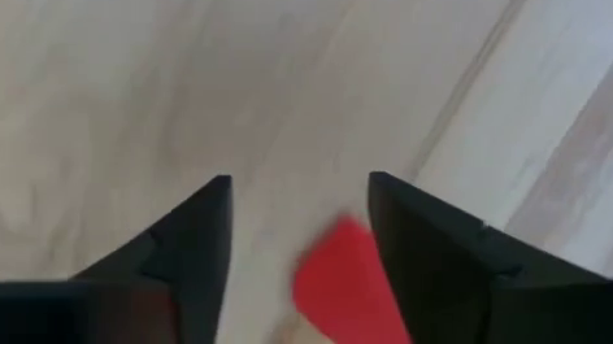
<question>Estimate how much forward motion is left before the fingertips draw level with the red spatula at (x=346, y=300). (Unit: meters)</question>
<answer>roughly 0.026 m</answer>
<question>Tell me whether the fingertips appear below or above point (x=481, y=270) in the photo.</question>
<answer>above</answer>
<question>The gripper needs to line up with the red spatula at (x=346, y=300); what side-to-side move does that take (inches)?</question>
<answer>0.9 in right</answer>
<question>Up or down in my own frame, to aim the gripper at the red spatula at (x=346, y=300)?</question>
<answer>down</answer>
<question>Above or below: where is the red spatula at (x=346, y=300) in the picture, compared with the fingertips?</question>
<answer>below</answer>
